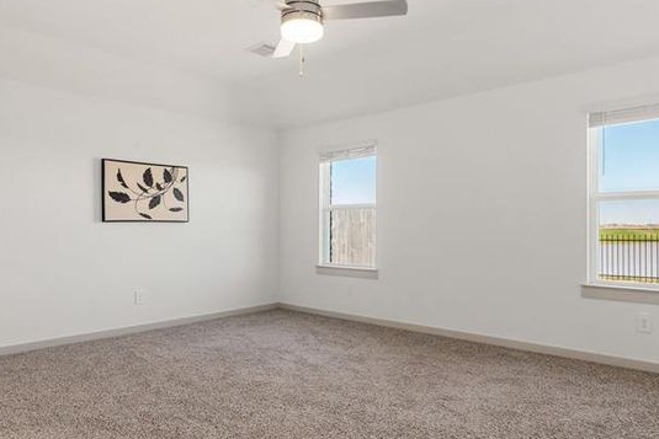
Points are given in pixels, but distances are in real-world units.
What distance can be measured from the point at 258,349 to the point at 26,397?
5.93 ft

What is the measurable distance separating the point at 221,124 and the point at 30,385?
345 centimetres

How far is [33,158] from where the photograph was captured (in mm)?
4567

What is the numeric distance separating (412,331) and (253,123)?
122 inches

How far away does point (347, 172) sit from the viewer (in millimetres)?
6112

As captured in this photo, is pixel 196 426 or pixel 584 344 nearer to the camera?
pixel 196 426

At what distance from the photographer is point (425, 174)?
5219 millimetres

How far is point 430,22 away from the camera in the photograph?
387cm

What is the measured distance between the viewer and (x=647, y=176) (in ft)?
13.0

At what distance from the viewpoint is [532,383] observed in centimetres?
357

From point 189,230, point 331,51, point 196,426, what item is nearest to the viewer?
point 196,426

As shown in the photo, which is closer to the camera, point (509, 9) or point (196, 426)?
point (196, 426)

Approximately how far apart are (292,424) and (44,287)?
2.99 m

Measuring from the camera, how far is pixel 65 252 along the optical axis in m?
4.76

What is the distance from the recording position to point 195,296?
577cm

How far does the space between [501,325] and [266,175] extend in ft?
11.2

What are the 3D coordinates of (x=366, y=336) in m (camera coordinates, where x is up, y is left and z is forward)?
(-1.15, -0.36, 5.06)

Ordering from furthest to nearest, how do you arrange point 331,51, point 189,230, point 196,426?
point 189,230 > point 331,51 > point 196,426

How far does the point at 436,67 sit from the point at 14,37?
11.2 ft

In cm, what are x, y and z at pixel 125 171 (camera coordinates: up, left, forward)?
(48, 204, 515)

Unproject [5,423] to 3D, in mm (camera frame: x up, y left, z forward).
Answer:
(-1139, 1805, 2866)

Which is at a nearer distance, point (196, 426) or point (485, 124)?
point (196, 426)

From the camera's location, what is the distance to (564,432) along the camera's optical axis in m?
2.74
